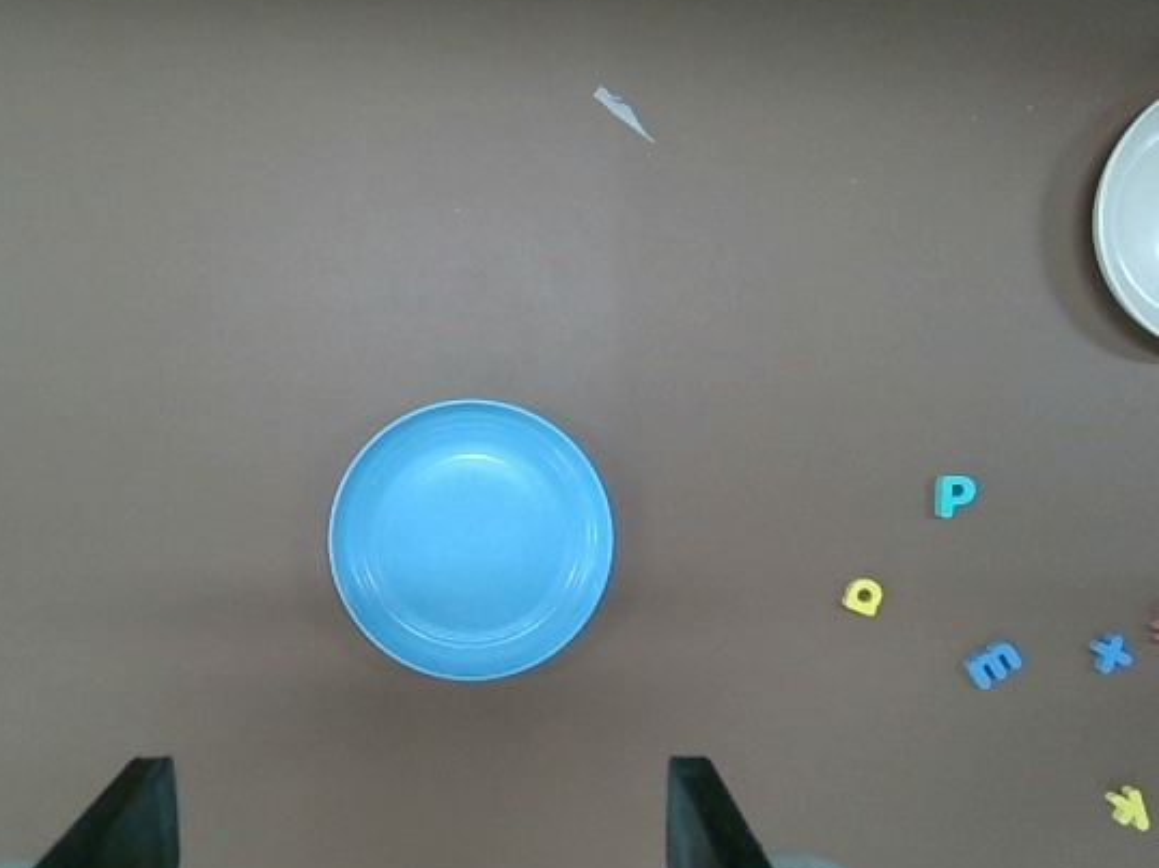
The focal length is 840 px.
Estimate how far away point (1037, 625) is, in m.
0.619
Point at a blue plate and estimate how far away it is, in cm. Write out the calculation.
Location: (472, 524)
Edge pixels: (330, 540), (612, 540)
Apparent span = 612 − 330 = 282 px
Real span ≈ 19.6 cm
Depth = focal length × real span / apparent span = 840 × 19.6 / 282 = 58.4 cm
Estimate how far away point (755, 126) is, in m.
0.590
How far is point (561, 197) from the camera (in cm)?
59.1
